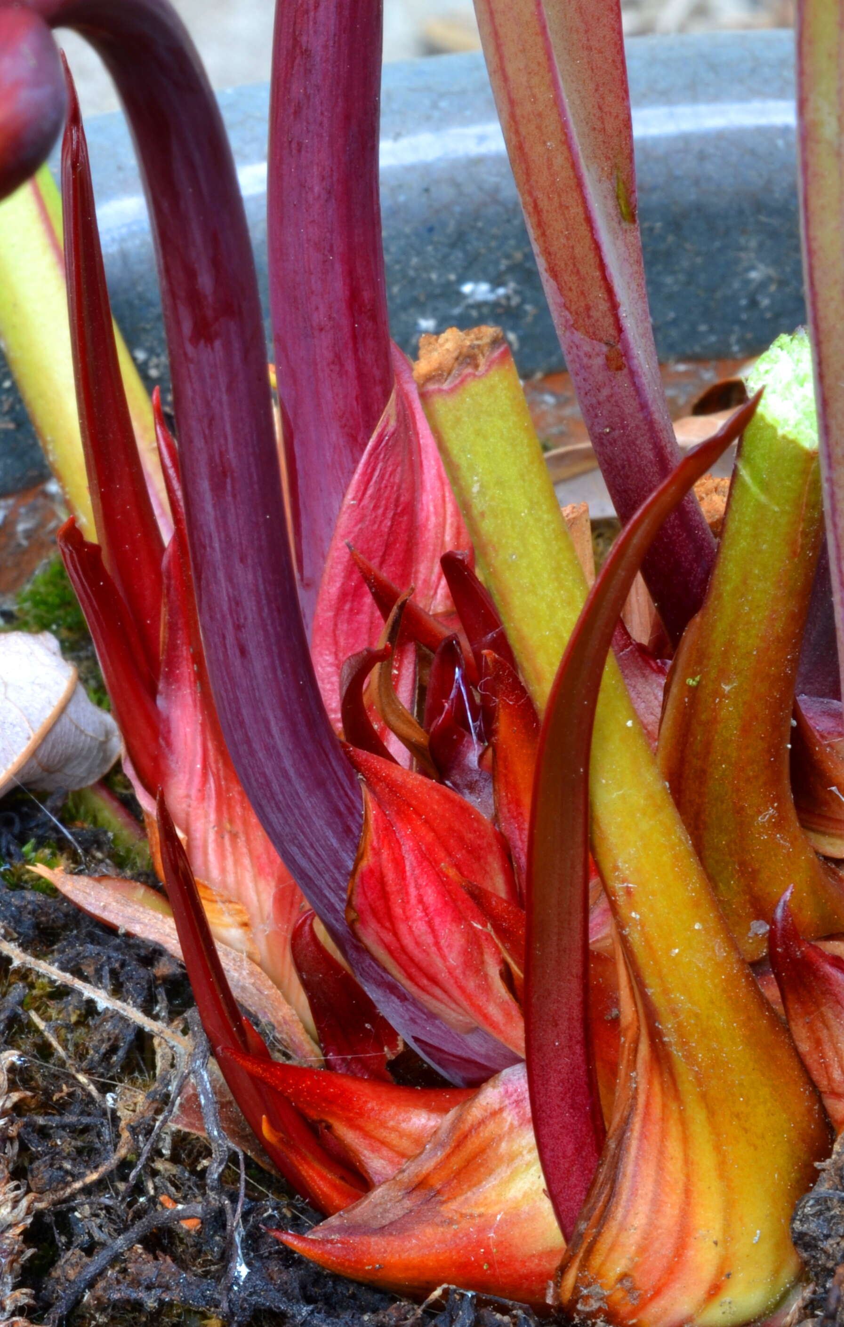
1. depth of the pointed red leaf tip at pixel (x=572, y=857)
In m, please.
around 0.098 m
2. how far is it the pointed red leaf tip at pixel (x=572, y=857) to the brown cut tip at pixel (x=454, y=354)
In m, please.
around 0.031 m
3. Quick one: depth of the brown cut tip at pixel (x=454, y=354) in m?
around 0.098 m
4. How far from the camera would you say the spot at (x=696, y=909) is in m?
around 0.103 m
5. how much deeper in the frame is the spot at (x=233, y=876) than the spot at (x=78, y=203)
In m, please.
around 0.025 m
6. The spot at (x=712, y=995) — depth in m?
around 0.103 m
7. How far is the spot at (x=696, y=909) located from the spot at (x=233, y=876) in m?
around 0.044 m
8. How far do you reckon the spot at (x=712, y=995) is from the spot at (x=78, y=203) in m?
around 0.065 m
